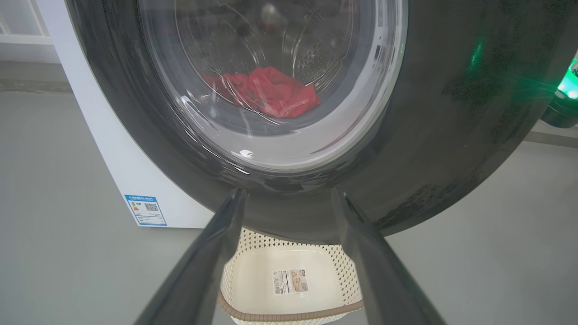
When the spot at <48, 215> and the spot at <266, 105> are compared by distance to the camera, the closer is the spot at <266, 105>.
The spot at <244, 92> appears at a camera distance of 43.0 cm.
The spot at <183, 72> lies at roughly 35.5 cm from the camera.
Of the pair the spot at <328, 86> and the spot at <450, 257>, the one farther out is the spot at <450, 257>.
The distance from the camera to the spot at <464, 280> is 57.7 cm.
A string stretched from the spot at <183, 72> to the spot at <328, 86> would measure 24.9 cm.
